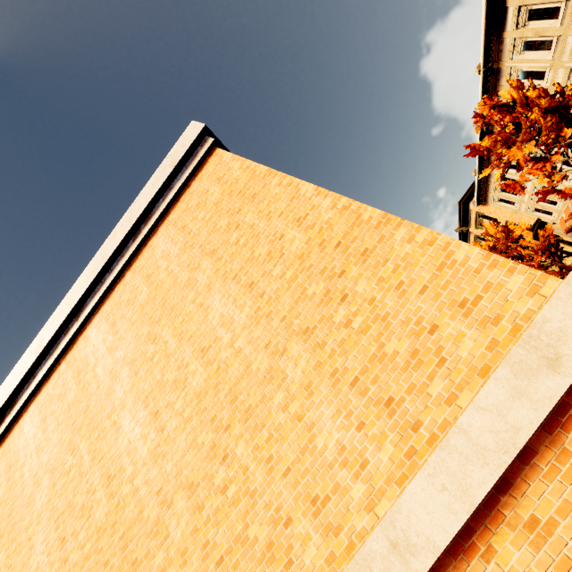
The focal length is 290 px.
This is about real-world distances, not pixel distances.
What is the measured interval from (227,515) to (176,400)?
5.12 ft

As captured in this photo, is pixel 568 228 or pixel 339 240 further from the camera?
pixel 568 228

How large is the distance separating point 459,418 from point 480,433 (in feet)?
0.50

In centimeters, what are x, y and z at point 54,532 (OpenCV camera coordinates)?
(-350, 372, 432)

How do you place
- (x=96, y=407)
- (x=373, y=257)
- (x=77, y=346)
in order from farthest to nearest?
(x=77, y=346) → (x=96, y=407) → (x=373, y=257)

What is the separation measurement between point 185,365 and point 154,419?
0.88 m

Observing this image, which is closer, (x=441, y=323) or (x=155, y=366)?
(x=441, y=323)

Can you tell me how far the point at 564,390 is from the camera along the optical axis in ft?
6.72

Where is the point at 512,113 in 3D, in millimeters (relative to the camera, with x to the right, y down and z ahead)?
(11091, -8466, 14000)

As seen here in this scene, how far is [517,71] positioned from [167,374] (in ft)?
83.7

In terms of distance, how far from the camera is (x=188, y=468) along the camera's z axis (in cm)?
352

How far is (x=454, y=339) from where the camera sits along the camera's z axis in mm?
2590

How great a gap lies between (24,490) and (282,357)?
563 centimetres

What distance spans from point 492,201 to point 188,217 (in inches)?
1317

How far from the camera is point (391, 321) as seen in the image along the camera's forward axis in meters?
2.93

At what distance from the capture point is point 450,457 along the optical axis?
2.23m

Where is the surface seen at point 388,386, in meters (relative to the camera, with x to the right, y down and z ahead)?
(0.97, 0.96, 2.72)

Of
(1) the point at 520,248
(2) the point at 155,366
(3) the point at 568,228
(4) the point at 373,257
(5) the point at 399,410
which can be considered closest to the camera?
(5) the point at 399,410

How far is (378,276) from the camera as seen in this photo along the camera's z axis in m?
3.16

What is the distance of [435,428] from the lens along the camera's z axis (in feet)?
7.97

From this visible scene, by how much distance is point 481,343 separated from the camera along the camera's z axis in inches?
97.5

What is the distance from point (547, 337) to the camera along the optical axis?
220 cm

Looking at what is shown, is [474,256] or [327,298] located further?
[327,298]
